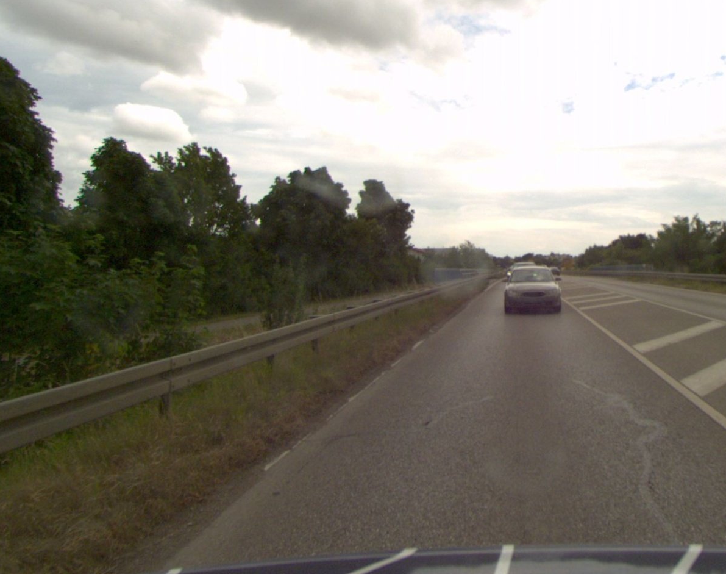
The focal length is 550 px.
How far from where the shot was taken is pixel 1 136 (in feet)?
32.2

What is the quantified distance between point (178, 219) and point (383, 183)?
18.1m

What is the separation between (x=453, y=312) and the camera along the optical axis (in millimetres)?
17822

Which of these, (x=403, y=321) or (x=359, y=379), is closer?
(x=359, y=379)

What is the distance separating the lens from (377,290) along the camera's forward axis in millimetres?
34419

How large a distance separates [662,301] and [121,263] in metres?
21.0

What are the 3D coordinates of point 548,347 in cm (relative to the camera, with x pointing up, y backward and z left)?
(-118, -1005, -353)

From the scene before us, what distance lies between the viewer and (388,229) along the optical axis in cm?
3854

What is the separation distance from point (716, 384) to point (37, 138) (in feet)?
36.1

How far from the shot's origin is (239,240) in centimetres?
2792

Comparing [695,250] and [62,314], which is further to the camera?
[695,250]

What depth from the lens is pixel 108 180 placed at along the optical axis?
931 inches

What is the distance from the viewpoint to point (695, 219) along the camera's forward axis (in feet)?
123

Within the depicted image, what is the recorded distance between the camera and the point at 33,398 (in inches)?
289

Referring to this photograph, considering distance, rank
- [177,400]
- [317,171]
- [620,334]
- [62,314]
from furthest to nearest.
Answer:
[317,171] → [620,334] → [62,314] → [177,400]

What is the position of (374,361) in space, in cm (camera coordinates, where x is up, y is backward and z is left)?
(-117, -907, -27)

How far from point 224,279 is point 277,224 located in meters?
4.91

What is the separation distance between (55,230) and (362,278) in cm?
2289

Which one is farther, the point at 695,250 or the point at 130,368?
the point at 695,250

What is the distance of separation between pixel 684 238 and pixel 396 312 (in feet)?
106

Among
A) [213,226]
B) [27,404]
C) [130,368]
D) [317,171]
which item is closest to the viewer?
[27,404]

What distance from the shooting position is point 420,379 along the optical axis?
26.8 feet

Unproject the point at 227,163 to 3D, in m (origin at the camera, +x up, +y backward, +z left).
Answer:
(5.98, -29.27, 6.08)
